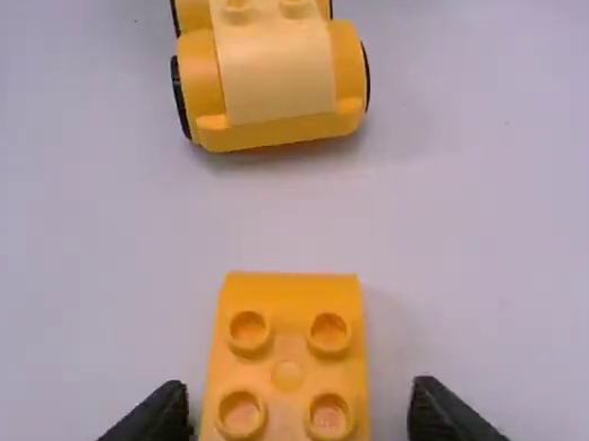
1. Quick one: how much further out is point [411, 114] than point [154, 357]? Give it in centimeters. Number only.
5.6
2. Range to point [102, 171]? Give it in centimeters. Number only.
14.9
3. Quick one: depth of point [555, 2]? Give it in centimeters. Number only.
21.4
